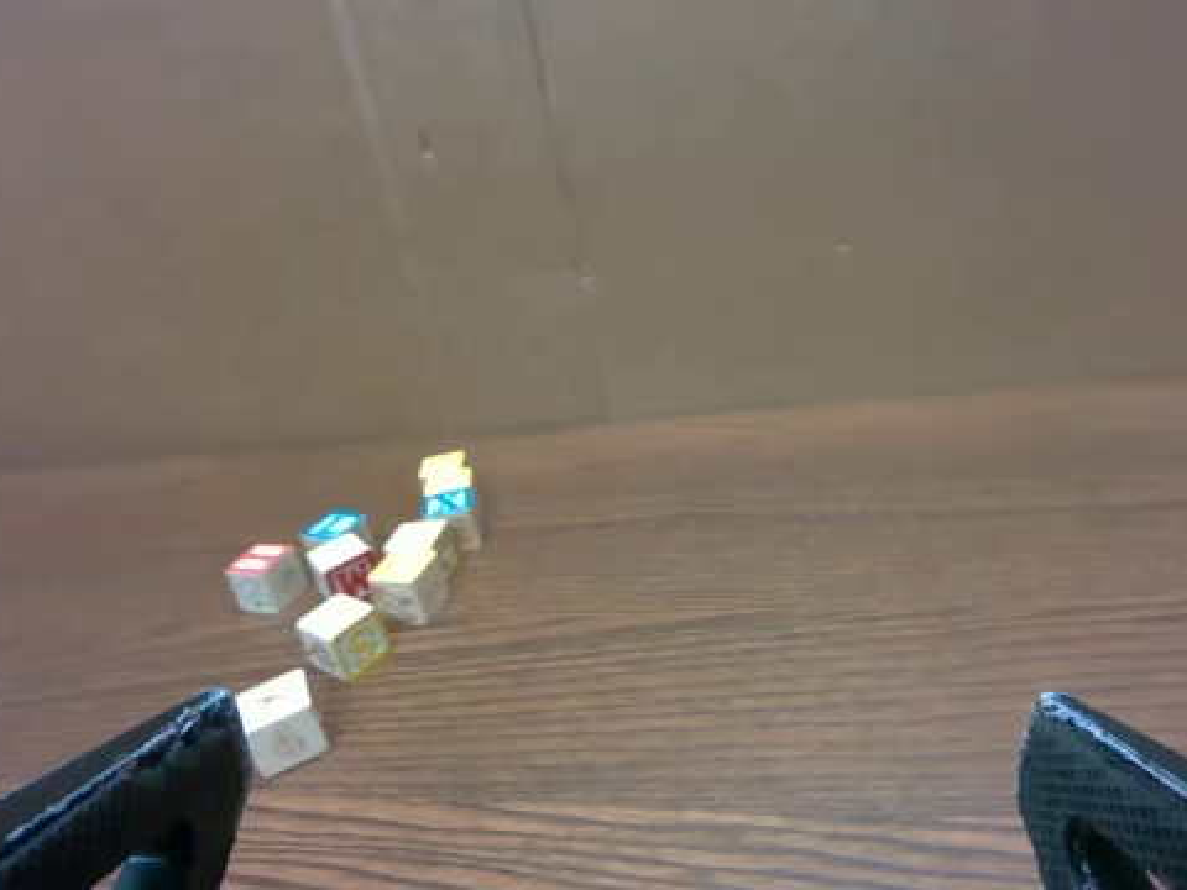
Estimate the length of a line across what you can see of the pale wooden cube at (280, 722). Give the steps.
True size: about 3.9 cm
Edge pixels: (267, 682), (294, 764)
Size in the image = sqrt((294 - 267)^2 + (764 - 682)^2) = 86 px
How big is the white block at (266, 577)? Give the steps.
True size: about 4.3 cm
Edge pixels: (251, 547), (282, 609)
Size in the image = sqrt((282 - 251)^2 + (609 - 547)^2) = 69 px
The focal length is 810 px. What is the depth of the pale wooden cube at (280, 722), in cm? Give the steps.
Depth = focal length * true size / size in the image = 810 * 3.9 / 86 = 36.7 cm
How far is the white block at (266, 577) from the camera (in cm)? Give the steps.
Depth = focal length * true size / size in the image = 810 * 4.3 / 69 = 50.5 cm
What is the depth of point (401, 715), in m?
0.382
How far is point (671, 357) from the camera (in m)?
0.626
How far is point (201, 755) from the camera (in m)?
0.086
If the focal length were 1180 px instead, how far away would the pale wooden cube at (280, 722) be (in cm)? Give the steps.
Depth = focal length * true size / size in the image = 1180 * 3.9 / 86 = 53.5 cm
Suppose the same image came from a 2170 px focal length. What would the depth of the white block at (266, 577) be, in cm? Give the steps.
Depth = focal length * true size / size in the image = 2170 * 4.3 / 69 = 135.2 cm
